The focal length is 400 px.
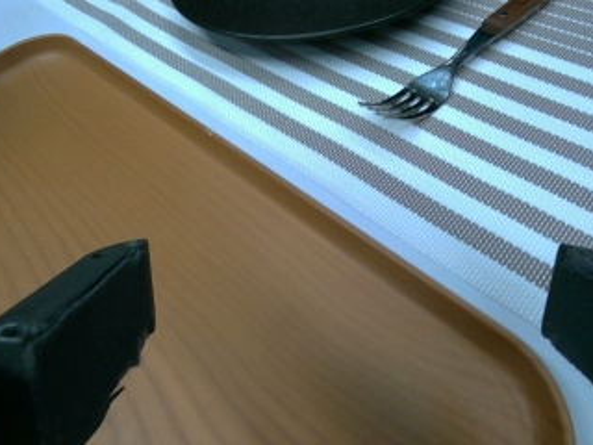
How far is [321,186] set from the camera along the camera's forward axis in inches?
7.65

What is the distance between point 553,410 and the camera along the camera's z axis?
0.12 meters

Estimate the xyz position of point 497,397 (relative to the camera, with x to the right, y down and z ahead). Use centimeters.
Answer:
(6.6, 5.8, 13.0)

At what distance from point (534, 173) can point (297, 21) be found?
0.551ft

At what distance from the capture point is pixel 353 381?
14.0 centimetres

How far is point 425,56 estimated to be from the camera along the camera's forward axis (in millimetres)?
236

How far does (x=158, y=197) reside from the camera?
0.658 ft

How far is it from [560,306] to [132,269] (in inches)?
3.47

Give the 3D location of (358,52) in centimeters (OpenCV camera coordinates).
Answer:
(3.8, -10.5, 24.7)

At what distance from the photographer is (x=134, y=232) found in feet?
0.63

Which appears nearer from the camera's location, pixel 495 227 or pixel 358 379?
pixel 358 379

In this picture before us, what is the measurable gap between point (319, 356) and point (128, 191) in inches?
5.03

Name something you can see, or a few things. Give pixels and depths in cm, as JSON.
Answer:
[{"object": "fork", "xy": [432, 84], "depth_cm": 21.9}]

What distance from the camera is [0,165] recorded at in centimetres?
23.2

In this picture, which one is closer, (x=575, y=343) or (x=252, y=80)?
(x=575, y=343)

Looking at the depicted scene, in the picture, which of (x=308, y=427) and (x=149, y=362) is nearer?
(x=308, y=427)

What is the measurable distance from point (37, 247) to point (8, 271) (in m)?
0.02

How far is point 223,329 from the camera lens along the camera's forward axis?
0.519 feet
